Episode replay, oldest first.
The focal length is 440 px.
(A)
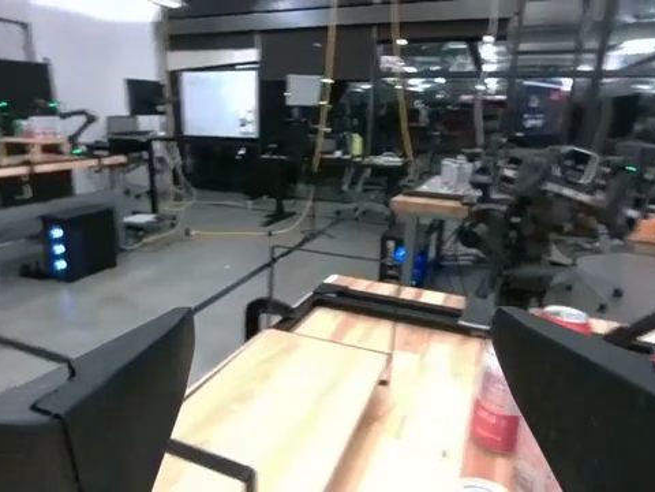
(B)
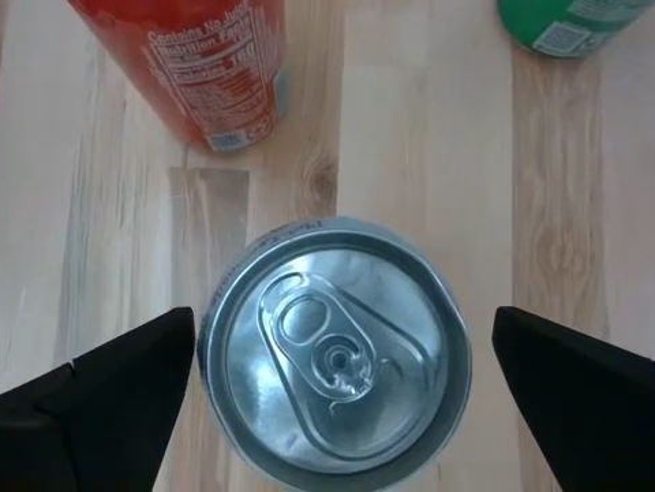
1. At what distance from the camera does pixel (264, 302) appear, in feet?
0.3 feet
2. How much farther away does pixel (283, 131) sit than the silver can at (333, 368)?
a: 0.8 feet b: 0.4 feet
b
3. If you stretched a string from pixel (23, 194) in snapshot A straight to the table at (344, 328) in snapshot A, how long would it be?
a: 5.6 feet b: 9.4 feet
b
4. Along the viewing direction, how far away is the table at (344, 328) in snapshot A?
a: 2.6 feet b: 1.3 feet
a
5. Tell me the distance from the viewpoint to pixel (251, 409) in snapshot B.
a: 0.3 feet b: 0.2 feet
a
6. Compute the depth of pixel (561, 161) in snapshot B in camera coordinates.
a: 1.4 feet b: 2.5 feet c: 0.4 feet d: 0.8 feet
d
